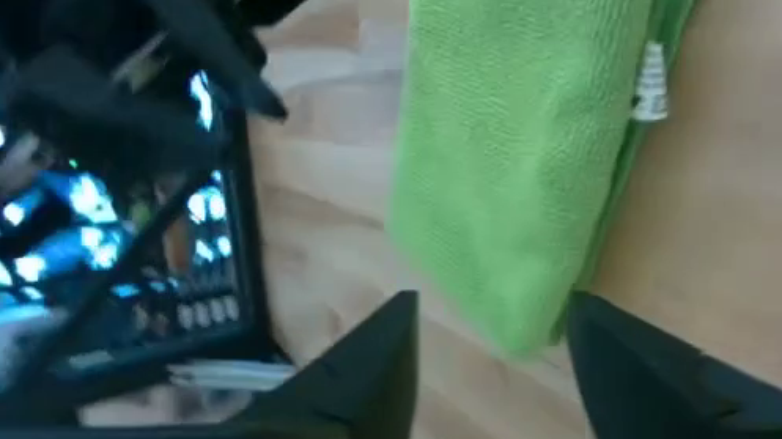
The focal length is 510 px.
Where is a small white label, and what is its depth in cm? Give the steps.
Pixel: (650, 110)
Edge pixels: (650, 43), (650, 121)
Span in pixels = 121 - 43 = 78 px
Actual span ≈ 2.2 cm
Depth = focal length × actual span / span in pixels = 510 × 2.2 / 78 = 14.4 cm
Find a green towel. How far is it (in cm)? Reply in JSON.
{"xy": [534, 16], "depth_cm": 15.5}
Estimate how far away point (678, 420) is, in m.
0.07
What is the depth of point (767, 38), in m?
0.13
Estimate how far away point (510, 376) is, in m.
0.23
